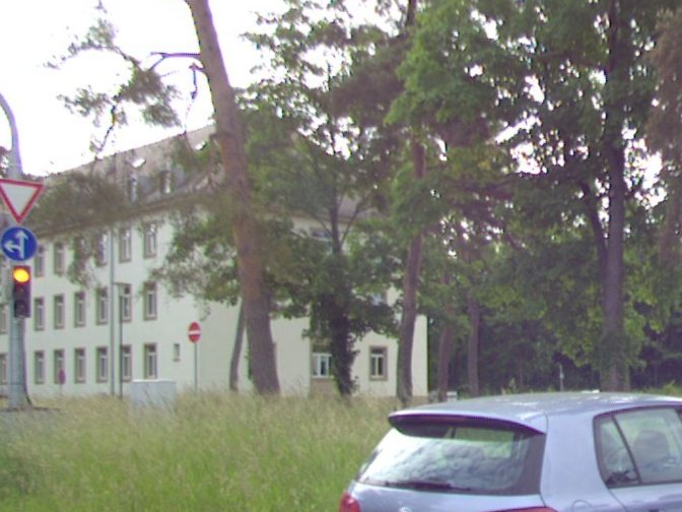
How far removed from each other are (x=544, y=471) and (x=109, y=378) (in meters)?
63.7

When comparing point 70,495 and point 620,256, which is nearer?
point 70,495

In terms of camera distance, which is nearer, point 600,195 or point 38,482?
point 38,482

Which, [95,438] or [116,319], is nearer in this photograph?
[95,438]

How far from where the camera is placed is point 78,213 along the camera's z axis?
22.4 meters

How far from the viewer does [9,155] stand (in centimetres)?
3994

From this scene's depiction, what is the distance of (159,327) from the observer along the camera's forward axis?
62.0 m

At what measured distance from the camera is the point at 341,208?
33.4 m

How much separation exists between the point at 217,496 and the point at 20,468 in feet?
14.2

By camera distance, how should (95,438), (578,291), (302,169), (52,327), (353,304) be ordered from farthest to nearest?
(52,327) > (302,169) > (353,304) > (578,291) > (95,438)

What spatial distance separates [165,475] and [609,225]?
16.5 meters

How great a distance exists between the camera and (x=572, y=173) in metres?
24.4

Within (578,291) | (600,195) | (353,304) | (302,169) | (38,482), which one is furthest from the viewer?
(302,169)

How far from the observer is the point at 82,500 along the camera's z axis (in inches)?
426

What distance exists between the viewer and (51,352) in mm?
72661

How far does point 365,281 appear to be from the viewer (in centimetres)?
3274

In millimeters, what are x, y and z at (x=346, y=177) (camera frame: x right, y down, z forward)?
(289, -2267, 31577)

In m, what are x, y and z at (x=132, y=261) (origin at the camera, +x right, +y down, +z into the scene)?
(-11.93, 0.52, 65.07)

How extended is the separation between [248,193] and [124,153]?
321 centimetres

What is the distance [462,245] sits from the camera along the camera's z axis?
189 ft

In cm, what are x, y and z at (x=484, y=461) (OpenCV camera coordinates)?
(73, 102, 514)

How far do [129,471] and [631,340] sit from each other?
59.8 feet

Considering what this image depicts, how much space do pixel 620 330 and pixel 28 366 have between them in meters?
59.0
